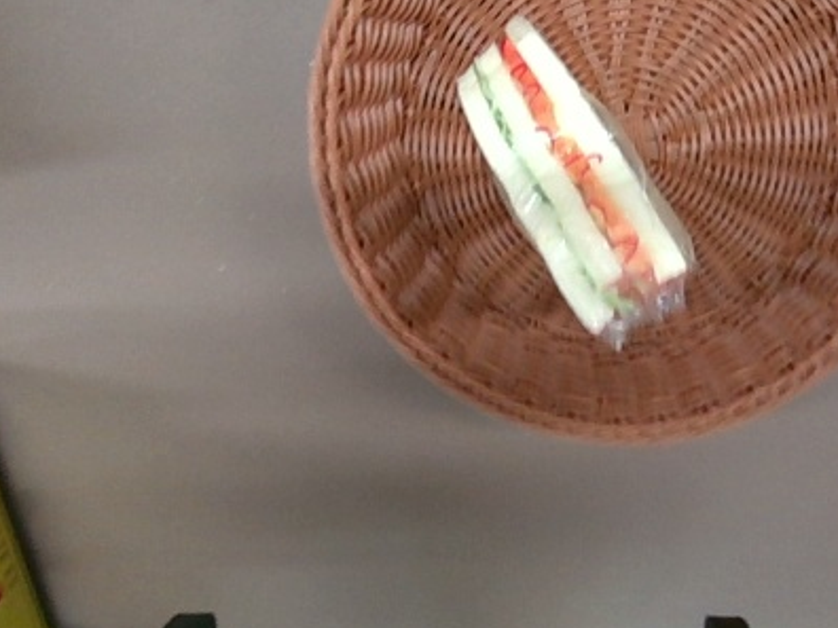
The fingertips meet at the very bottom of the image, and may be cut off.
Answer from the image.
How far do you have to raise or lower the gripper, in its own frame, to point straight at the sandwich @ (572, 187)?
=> up: 0.094 m
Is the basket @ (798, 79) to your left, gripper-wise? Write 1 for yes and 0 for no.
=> 0
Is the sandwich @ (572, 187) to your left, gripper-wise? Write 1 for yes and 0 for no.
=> 0
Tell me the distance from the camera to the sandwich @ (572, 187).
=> 0.332 m
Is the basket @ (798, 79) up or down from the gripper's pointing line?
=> up
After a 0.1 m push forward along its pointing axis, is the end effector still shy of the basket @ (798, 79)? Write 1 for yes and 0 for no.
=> 1
